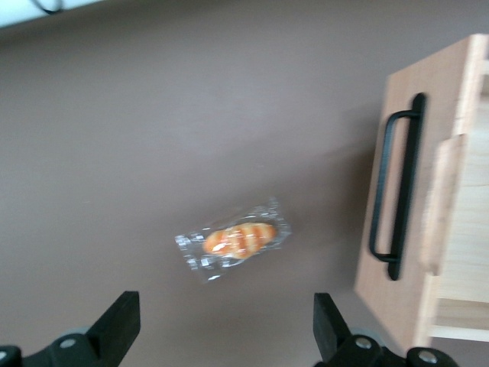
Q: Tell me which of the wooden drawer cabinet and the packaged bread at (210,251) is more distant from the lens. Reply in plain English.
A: Checking the wooden drawer cabinet against the packaged bread at (210,251), the farther from the camera turns out to be the packaged bread.
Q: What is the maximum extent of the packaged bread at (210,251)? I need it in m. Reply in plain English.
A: Physically, the packaged bread at (210,251) is about 0.199 m in length.
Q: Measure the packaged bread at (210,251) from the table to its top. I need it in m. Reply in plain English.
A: As it sits, the packaged bread at (210,251) is 0.037 m tall.
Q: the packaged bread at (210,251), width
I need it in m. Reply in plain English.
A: A gripper closing on the packaged bread at (210,251) needs an opening of about 0.084 m.
